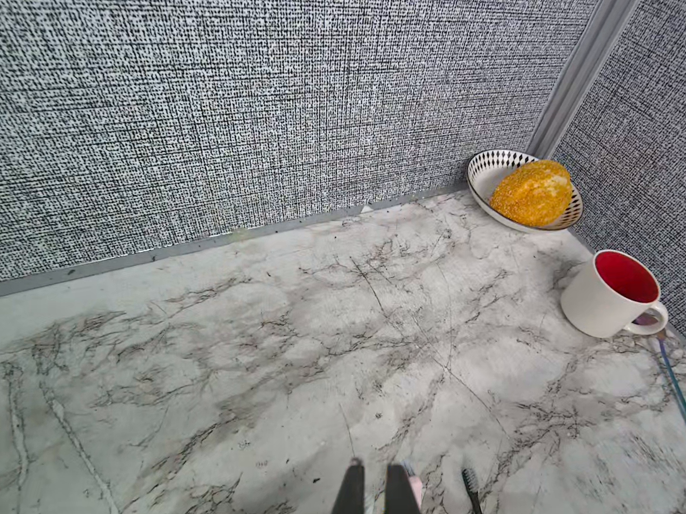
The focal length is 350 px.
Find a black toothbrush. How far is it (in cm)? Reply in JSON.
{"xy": [470, 478], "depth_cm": 33.2}
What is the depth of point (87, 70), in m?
0.33
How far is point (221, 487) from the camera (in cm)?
30.6
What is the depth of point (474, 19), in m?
0.47
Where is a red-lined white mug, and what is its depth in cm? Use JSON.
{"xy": [612, 292], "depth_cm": 41.0}
